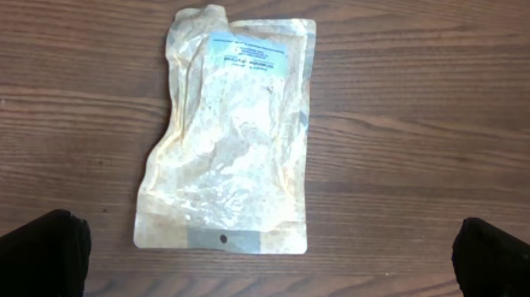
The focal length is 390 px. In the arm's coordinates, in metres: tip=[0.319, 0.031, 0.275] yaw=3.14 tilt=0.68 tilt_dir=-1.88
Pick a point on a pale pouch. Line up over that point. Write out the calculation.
Pale pouch: at (222, 186)
Going straight down, the gripper lands at: (196, 187)
Gap right in the image ≈ 0.022 m
Gap up in the image ≈ 0.000 m
Image right, in the arm's axes = (cos(yaw), sin(yaw)) = (cos(3.14), sin(3.14)) = (-1.000, 0.002)
Image up, in the arm's axes = (-sin(yaw), cos(yaw)) = (-0.002, -1.000)
Move = gap right × image right + gap up × image up = 0.022 × (-1.000, 0.002) + 0.000 × (-0.002, -1.000) = (-0.022, 0.000) m
Goal = tip + move = (0.319, 0.031) + (-0.022, 0.000) = (0.297, 0.031) m
Distance to move = √((-0.022)² + 0.000²) = 0.022 m
Lined up already (within 0.02 m)? 0.022 ≥ 0.02, so no
